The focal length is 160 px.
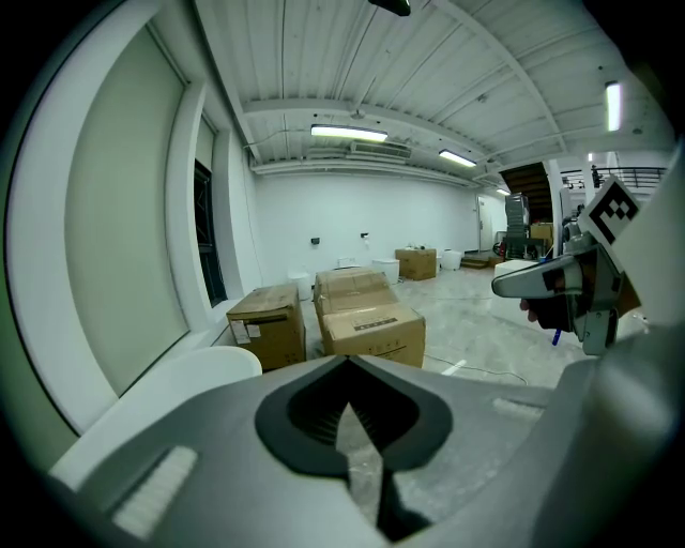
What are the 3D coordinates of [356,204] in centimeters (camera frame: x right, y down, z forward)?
(27.9, -152.3, 324.4)

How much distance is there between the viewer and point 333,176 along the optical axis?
301.0 cm

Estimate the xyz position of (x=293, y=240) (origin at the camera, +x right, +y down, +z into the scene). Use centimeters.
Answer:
(-96.4, -71.2, 301.5)

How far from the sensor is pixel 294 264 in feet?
10.13

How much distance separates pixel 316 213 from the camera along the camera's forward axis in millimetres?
3058

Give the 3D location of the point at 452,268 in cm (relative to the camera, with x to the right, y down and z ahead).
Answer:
(282.6, -23.3, 376.8)

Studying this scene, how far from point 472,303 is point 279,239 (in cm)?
331.5

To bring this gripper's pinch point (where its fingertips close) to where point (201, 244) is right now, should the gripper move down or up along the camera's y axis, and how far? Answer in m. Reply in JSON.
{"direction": "up", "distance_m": 0.387}

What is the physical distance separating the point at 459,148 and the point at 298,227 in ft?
12.14

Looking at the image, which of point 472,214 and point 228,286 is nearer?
point 228,286

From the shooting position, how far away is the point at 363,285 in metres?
1.18

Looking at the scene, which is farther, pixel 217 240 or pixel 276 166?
pixel 276 166

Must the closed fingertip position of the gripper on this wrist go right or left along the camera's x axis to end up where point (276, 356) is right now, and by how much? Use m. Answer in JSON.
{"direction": "left", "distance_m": 0.483}

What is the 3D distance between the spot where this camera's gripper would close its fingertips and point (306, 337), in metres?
1.61

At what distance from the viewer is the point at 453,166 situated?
3.10 m

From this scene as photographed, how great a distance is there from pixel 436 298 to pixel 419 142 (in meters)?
2.88

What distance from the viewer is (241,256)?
176.3cm

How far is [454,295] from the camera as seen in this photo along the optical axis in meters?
2.13

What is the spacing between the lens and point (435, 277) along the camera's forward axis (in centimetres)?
321.5

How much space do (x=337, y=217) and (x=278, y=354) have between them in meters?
2.80

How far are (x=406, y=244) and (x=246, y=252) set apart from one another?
3319 mm

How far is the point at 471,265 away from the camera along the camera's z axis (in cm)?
376.2

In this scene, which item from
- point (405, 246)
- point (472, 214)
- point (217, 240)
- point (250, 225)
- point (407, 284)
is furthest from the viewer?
point (472, 214)

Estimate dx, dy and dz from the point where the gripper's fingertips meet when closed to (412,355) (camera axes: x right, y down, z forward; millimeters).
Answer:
(395, 409, 744)

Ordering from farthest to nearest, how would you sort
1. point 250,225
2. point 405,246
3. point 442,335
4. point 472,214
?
point 472,214, point 405,246, point 250,225, point 442,335

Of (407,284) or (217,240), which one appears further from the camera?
(407,284)

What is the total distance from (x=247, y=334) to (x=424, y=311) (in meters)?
1.82
